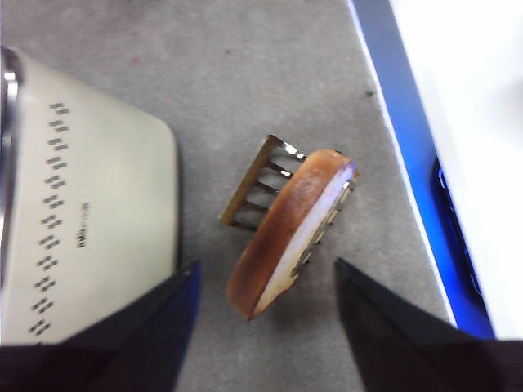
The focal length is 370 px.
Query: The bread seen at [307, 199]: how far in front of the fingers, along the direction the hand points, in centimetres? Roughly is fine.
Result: Depth-wise, along the approach, the bread seen at [307, 199] lies in front of the fingers by 7 cm.
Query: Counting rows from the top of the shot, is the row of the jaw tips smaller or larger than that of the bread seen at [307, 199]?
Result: The row number is larger for the jaw tips.
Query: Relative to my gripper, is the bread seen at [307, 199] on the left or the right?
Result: Relative to my fingers, the bread seen at [307, 199] is on my right.
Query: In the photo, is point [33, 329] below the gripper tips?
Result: Yes.
